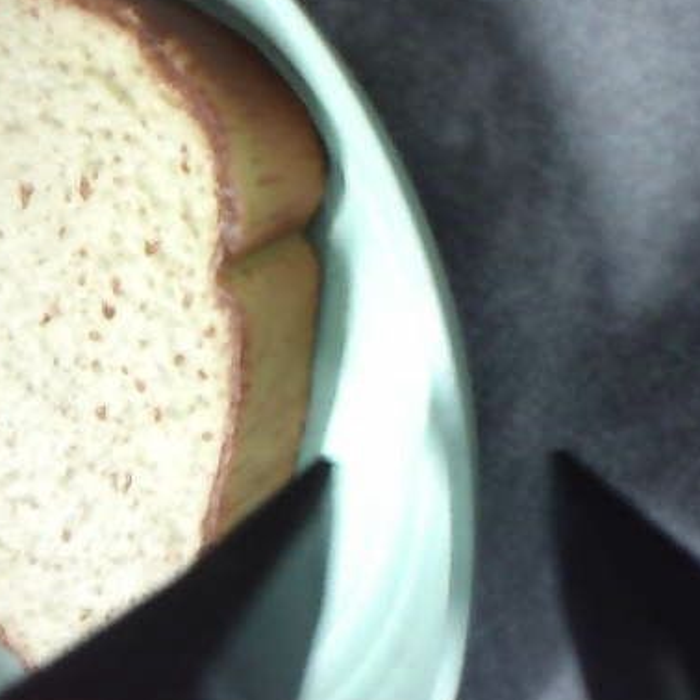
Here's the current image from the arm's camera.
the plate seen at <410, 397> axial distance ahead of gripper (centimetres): 1.4
